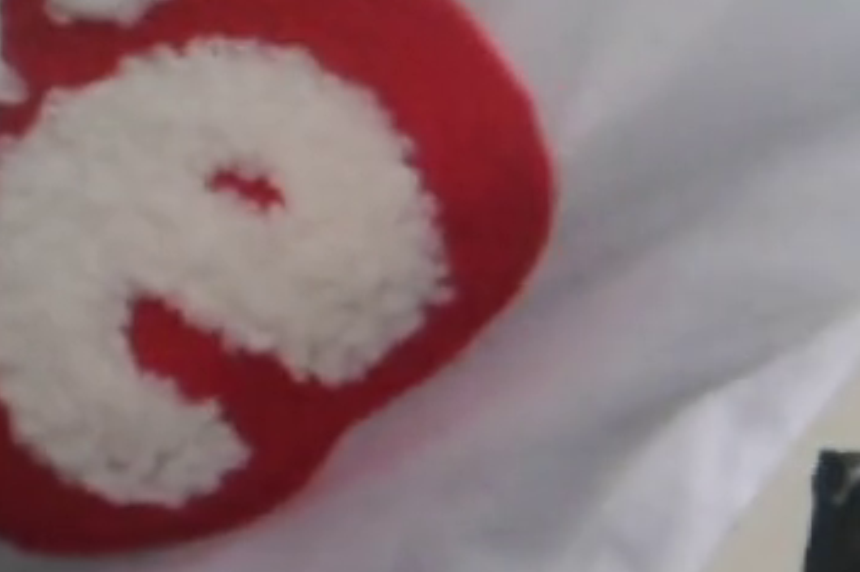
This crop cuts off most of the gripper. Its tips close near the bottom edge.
Which direction, left or right, aligns the end effector with the logo at column 32, row 115? -> left
Up or down, in the image from the gripper's camera, to point the fingers at the logo at column 32, row 115? -> up
